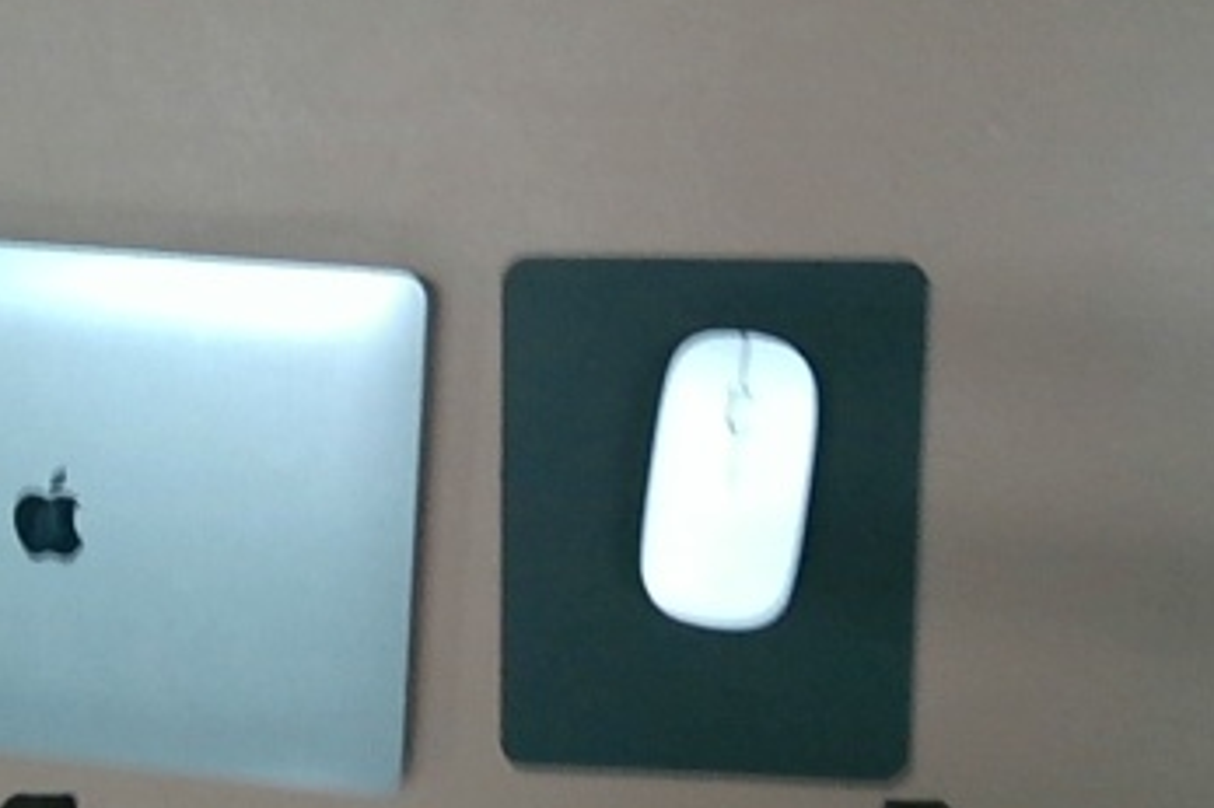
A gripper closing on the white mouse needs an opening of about 6.0 centimeters.
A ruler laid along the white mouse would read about 11.6 centimeters.
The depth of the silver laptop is 55.1 centimeters.
